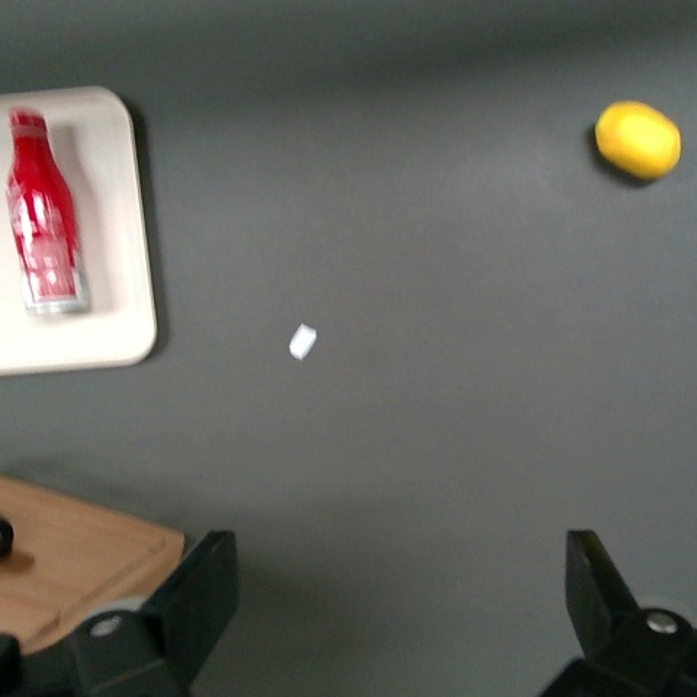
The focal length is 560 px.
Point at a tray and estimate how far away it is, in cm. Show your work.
Position in the image: (6, 340)
Endpoints: (36, 93), (59, 369)
Apparent size = sqrt((59 - 36)^2 + (369 - 93)^2) = 277 px
Actual size ≈ 27.9 cm
Depth = focal length * actual size / apparent size = 560 * 27.9 / 277 = 56.4 cm
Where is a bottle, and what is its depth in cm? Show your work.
Position in the image: (41, 206)
Endpoints: (26, 108), (57, 312)
Apparent size = sqrt((57 - 26)^2 + (312 - 108)^2) = 206 px
Actual size ≈ 19.5 cm
Depth = focal length * actual size / apparent size = 560 * 19.5 / 206 = 53.0 cm
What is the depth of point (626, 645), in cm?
9.0
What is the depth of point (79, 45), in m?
0.552
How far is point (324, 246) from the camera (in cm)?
55.8
